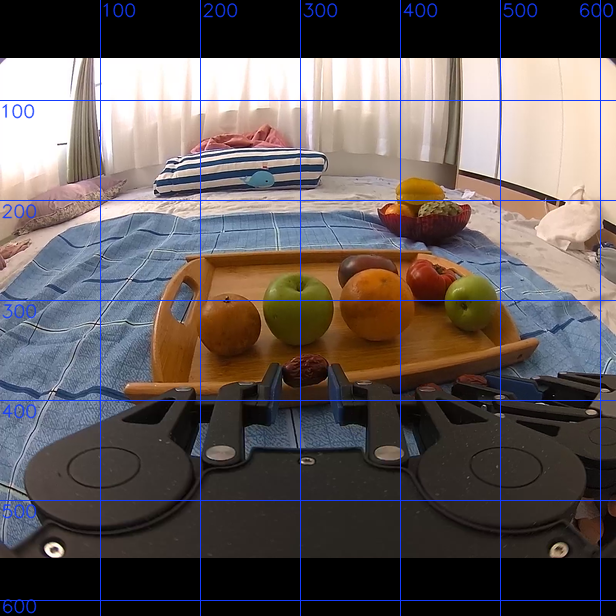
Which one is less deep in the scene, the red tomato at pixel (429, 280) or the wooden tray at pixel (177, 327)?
It looks like the wooden tray is nearer.
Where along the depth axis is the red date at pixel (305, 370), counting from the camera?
About 156 mm.
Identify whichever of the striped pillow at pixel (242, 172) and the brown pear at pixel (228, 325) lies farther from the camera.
The striped pillow is deeper.
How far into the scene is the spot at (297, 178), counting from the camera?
Close to 1069 mm.
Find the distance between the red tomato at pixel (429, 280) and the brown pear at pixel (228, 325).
About 226 mm.
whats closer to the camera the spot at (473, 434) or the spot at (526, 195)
The spot at (473, 434) is the nearer one.
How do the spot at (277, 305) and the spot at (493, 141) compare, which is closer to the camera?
The nearer one is the spot at (277, 305).
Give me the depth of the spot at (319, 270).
I'd say 393 mm.
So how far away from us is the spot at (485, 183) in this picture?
I'd say 1251 mm.
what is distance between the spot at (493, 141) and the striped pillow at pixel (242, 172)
Best guess: 1257 mm.
